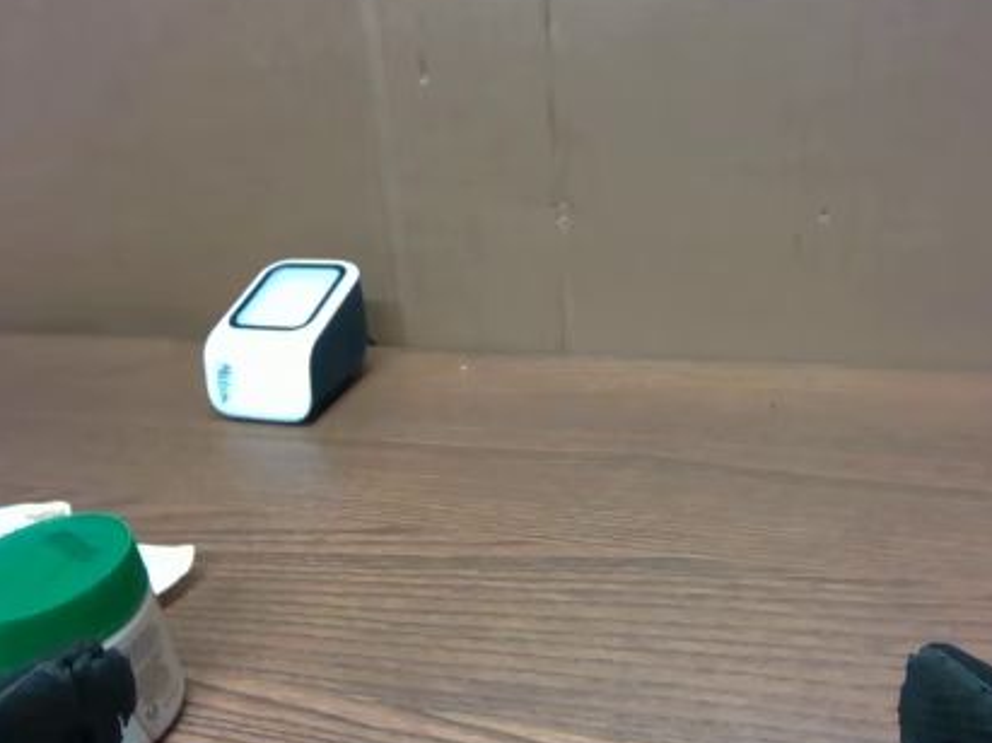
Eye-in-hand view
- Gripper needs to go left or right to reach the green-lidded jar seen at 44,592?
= left
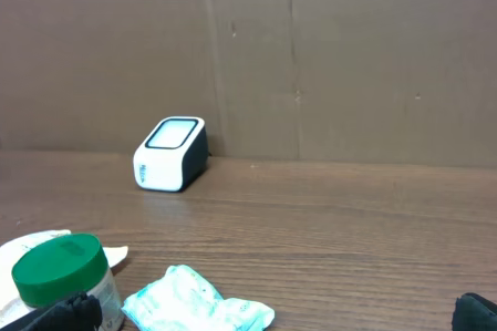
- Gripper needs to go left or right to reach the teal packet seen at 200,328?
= left
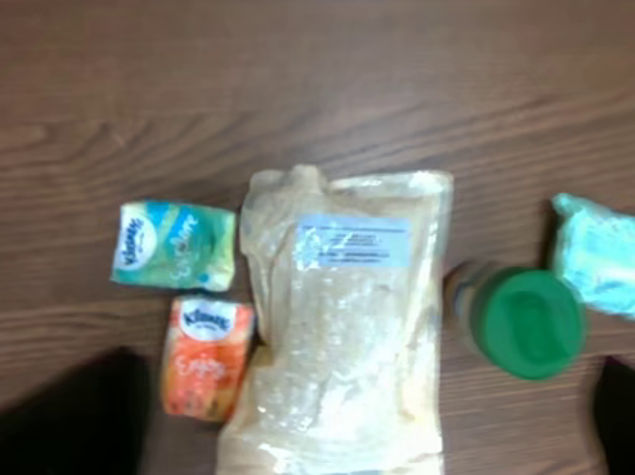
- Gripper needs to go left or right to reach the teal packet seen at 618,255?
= right
